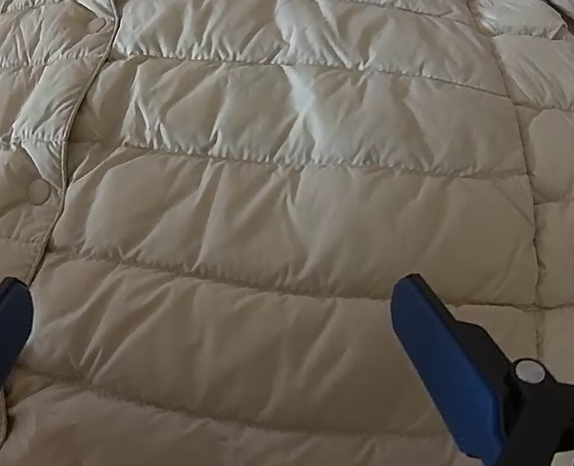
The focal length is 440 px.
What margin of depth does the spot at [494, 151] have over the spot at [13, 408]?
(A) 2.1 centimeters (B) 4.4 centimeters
B
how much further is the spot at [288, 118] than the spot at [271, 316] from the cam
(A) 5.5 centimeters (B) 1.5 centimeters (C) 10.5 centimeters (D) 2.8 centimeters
D
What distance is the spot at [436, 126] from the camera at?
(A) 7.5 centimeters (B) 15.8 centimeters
B
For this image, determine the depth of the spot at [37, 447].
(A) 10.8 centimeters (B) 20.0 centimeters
A
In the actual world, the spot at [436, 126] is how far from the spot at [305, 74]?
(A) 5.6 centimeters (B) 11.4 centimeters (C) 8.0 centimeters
A
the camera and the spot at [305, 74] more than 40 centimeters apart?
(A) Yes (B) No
B
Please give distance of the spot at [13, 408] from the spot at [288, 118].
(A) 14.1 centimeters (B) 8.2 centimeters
A
